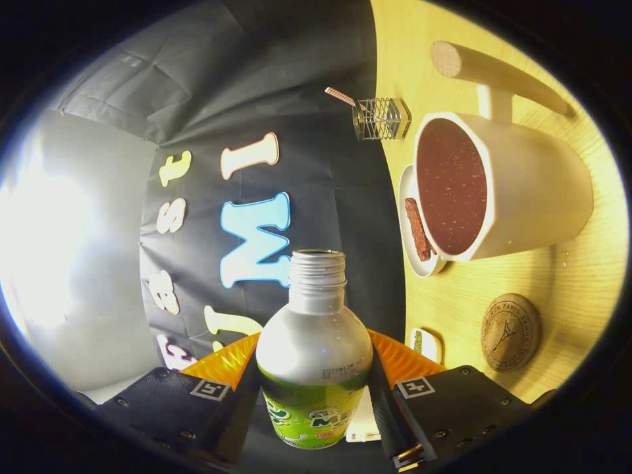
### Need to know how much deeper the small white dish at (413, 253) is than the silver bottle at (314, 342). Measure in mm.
294

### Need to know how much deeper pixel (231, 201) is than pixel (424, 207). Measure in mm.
646

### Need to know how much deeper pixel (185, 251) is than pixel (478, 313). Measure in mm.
619

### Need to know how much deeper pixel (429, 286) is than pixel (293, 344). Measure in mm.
248

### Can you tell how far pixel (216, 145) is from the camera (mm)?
858

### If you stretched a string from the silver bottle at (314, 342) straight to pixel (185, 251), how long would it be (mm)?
903

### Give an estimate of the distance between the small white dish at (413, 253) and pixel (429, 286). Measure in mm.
80

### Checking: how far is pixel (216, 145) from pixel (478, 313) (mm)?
1116

